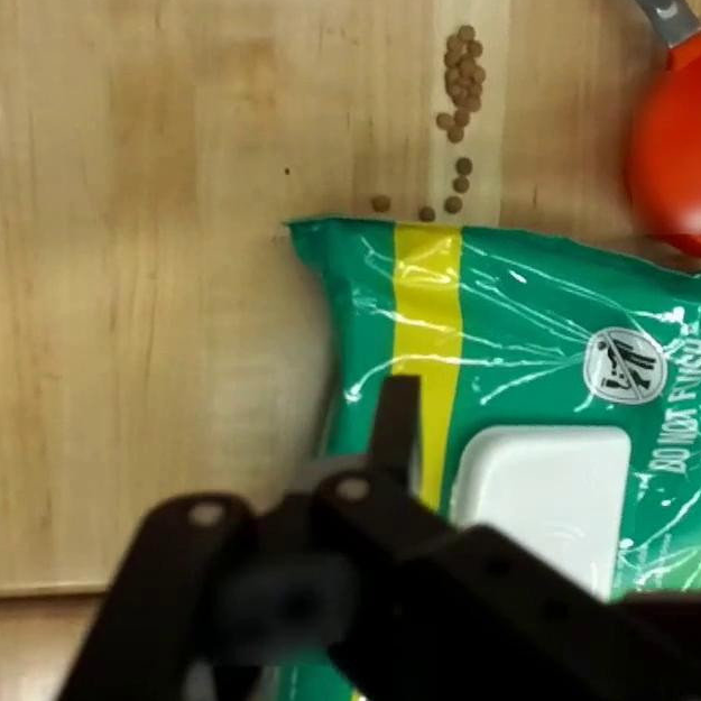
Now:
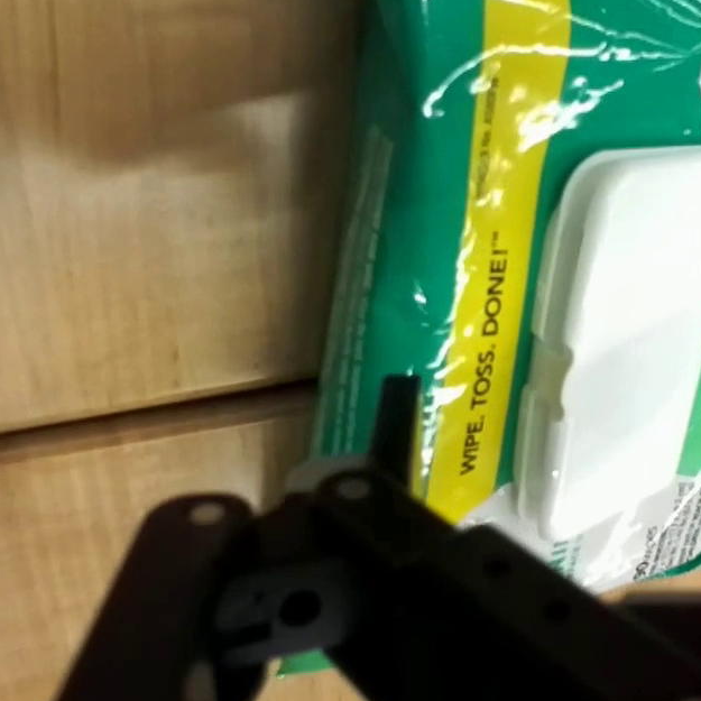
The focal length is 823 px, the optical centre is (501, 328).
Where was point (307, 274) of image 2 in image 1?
hidden
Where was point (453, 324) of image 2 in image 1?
hidden
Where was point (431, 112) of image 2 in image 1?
[351, 398]
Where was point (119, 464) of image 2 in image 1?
hidden
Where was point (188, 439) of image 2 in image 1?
hidden
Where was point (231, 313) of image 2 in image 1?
hidden
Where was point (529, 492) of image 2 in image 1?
hidden
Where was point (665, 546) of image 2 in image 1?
out of view
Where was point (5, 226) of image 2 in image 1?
[104, 447]
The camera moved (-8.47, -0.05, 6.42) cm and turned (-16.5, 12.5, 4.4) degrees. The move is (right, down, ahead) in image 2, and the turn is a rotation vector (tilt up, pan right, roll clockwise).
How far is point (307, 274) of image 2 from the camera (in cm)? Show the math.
Match in image 1: hidden, so can't triangulate
Depth by eye ≈ 23.0 cm
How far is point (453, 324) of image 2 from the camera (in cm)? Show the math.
Match in image 1: hidden, so can't triangulate
Depth by eye ≈ 19.2 cm
